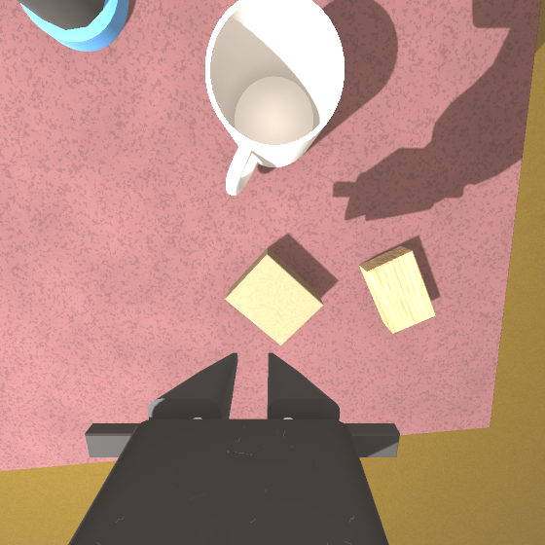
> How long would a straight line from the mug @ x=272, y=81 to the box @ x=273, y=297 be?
20.9 cm
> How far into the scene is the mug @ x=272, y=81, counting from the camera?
26.3 cm
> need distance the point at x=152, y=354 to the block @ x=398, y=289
30.2 cm
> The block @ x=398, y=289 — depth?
29.2 cm
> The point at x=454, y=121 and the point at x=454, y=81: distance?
3.5 cm
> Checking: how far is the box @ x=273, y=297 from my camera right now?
28.6 cm
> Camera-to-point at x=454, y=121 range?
27.6 cm
